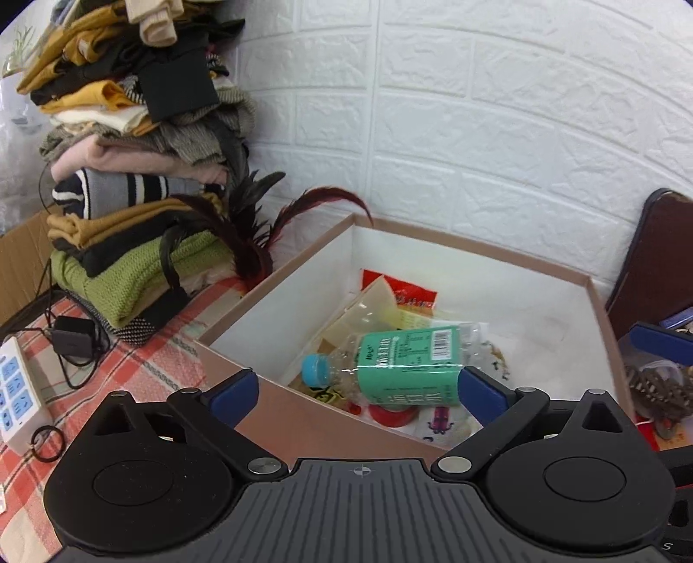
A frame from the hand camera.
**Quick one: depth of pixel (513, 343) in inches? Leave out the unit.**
14.7

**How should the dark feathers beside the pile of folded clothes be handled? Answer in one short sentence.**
Pinch them lightly near the base so they don't bend or break.

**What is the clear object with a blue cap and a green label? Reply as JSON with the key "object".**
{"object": "plastic bottle"}

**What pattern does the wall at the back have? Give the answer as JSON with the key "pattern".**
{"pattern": "brick"}

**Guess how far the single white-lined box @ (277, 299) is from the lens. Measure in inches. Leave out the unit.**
10.9

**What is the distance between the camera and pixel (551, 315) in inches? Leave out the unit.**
13.6

